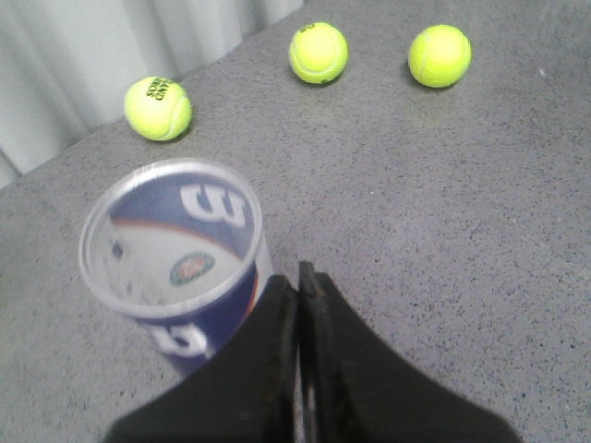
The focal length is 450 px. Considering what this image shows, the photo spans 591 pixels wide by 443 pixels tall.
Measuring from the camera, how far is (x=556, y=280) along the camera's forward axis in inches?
14.88

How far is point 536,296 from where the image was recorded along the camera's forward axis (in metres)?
0.371

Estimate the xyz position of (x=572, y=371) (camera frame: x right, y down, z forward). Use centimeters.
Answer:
(20.3, 12.5, 33.5)

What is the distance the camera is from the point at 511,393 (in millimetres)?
330

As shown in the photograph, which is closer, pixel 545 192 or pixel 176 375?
pixel 176 375

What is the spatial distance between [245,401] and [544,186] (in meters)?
0.442

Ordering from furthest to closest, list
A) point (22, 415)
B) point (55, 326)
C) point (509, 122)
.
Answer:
1. point (509, 122)
2. point (55, 326)
3. point (22, 415)

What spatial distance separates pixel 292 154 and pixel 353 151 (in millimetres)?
65

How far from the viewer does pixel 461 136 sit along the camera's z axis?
1.571ft

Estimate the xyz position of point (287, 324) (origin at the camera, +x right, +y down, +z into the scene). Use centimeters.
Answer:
(-0.2, 2.6, 9.7)

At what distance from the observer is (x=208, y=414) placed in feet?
0.197

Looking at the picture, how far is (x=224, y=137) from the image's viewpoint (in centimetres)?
51.0

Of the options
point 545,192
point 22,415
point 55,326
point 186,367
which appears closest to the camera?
point 186,367

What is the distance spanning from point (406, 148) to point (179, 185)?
1.014ft

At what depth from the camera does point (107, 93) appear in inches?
21.01

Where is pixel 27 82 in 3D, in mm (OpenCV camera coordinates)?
(-272, -120, 461)

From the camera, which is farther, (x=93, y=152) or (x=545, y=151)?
(x=93, y=152)

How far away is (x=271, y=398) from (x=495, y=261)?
1.216 ft

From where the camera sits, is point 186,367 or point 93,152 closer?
point 186,367

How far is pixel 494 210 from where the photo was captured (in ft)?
1.382

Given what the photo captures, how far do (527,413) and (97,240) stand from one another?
0.308m

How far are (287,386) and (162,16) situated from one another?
1.876 ft

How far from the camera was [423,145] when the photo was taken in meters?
0.477
